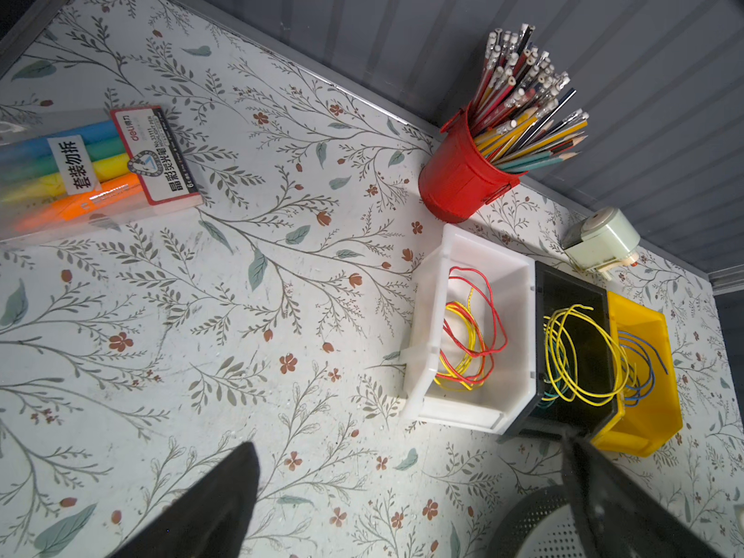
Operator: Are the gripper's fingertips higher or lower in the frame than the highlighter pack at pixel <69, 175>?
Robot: lower
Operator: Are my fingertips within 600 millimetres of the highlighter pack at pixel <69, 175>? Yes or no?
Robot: yes
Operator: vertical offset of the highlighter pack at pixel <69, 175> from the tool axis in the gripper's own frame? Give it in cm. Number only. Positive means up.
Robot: 4.5
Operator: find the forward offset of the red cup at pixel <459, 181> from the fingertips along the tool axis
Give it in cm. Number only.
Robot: 30.8
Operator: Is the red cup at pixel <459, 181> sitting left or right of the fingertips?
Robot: right
